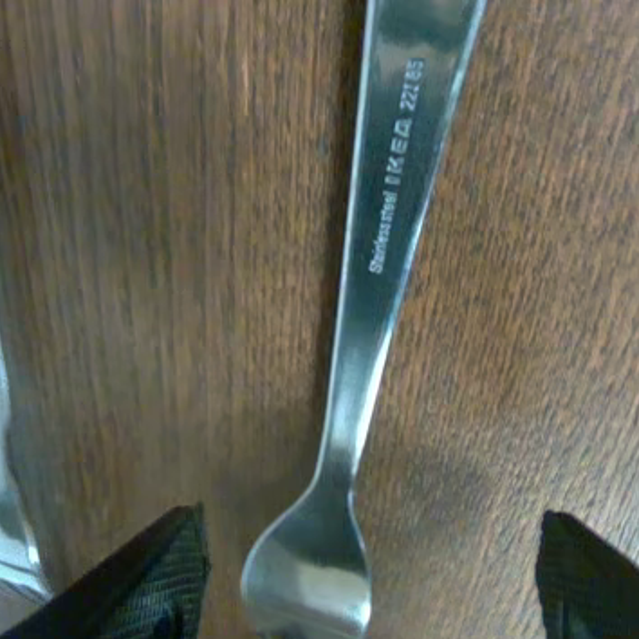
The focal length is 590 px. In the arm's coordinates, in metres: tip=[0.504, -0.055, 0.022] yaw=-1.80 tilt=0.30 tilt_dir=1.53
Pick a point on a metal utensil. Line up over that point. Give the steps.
Metal utensil: at (305, 585)
Going straight down, the gripper lands at: (399, 453)
Offset right in the picture ≈ -0.014 m
Offset up in the picture ≈ -0.025 m
Picture right, in the arm's axes = (cos(yaw), sin(yaw)) = (cos(-1.80), sin(-1.80)) = (-0.227, -0.974)
Picture up, in the arm's axes = (-sin(yaw), cos(yaw)) = (0.974, -0.227)
Move = offset right × picture right + offset up × picture up = -0.014 × (-0.227, -0.974) + (-0.025) × (0.974, -0.227) = (-0.021, 0.019) m
New position = tip + move = (0.504, -0.055) + (-0.021, 0.019) = (0.483, -0.036) m
Distance to move = √((-0.021)² + 0.019²) = 0.028 m
Lined up before the move (within 0.02 m)? 0.028 ≥ 0.02, so no
